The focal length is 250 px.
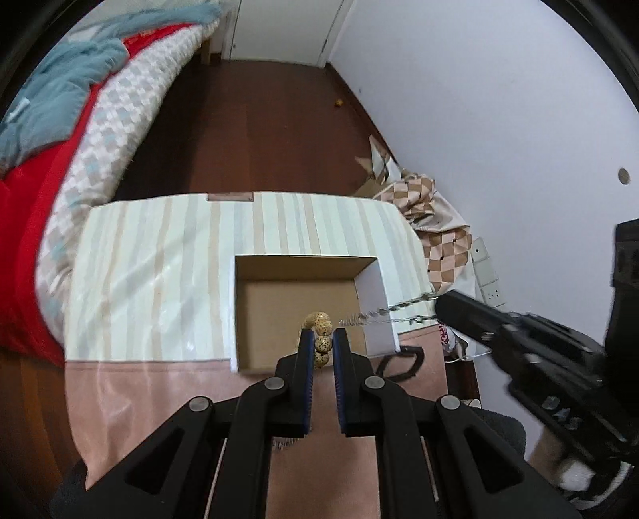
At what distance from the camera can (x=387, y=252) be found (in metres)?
0.390

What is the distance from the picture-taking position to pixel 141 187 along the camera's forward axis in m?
0.744

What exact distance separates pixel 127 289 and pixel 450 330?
0.804 metres

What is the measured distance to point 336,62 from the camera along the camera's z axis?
149.3 centimetres

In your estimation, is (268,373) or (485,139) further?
(485,139)

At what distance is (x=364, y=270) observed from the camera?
1.060 feet

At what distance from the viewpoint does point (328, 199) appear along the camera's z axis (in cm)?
40.0

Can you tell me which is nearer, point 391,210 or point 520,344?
point 520,344

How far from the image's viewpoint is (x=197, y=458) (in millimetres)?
46

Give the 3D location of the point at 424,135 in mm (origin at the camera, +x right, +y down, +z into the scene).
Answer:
(469, -619, 918)

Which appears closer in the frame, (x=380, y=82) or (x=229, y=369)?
(x=229, y=369)

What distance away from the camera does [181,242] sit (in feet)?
0.961

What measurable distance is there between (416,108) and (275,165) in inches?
28.73

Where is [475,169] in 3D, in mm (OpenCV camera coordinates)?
(568, -374, 717)

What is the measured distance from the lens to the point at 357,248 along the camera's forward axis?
1.245 ft

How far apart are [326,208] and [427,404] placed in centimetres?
35.5

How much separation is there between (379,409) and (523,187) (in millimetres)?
848
